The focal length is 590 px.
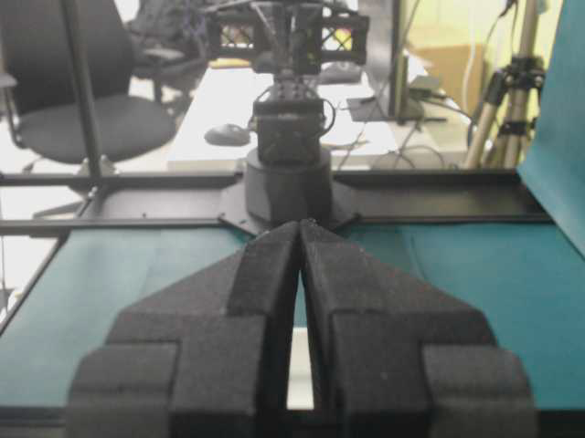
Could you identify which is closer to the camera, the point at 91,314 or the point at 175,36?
the point at 91,314

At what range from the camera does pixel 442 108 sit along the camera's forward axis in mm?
1343

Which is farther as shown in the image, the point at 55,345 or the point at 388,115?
the point at 388,115

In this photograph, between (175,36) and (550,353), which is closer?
(550,353)

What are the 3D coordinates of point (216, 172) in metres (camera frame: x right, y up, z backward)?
(-0.116, 0.089, -0.950)

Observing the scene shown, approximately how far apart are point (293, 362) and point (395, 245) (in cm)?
27.3

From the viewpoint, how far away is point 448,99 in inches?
54.73

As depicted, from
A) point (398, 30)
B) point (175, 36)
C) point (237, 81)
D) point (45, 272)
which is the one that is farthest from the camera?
point (175, 36)

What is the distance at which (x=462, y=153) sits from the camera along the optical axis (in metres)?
1.136

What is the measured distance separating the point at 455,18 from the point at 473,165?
1.905 metres

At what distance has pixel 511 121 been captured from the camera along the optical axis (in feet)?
3.449

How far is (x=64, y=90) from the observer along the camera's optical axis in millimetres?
2086

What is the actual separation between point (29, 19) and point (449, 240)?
5.703 ft

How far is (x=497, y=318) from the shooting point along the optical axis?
62.6cm

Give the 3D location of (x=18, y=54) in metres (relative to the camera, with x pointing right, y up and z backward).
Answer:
(-0.888, 0.570, -1.950)

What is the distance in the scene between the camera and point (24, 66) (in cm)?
197.3

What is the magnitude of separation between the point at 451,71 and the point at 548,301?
2.119m

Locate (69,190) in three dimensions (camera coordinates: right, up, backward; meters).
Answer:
(-0.346, 0.059, -0.939)

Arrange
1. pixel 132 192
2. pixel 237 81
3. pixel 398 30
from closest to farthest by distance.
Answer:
1. pixel 132 192
2. pixel 398 30
3. pixel 237 81

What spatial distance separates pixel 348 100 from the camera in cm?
140.2

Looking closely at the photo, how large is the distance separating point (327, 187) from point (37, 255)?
38.1 cm

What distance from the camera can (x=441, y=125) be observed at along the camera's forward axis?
4.123 feet

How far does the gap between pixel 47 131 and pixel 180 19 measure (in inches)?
49.69
